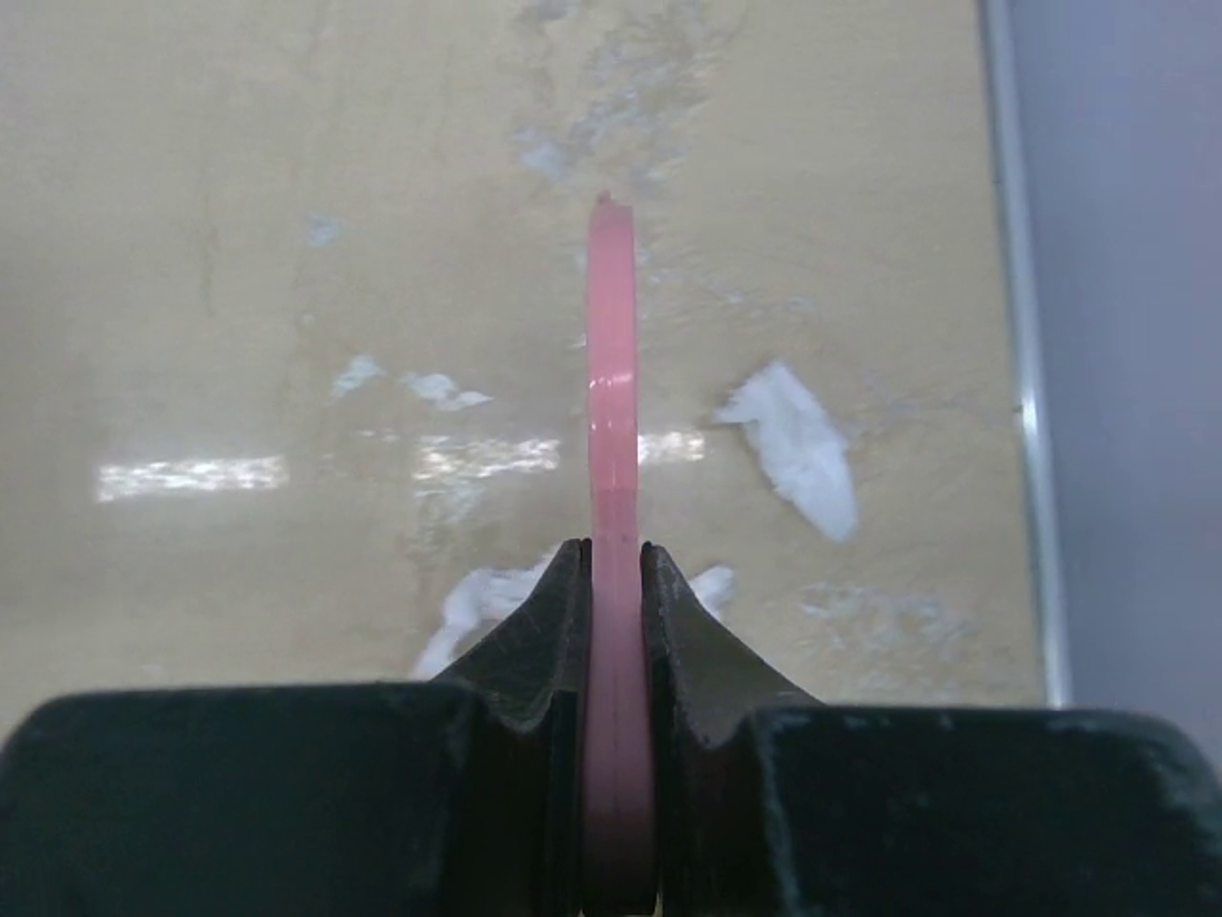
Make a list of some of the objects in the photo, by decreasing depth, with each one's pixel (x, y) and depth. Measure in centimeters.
crumpled white tissue: [795, 440]; 35.8 cm
crumpled white tissue: [489, 595]; 35.2 cm

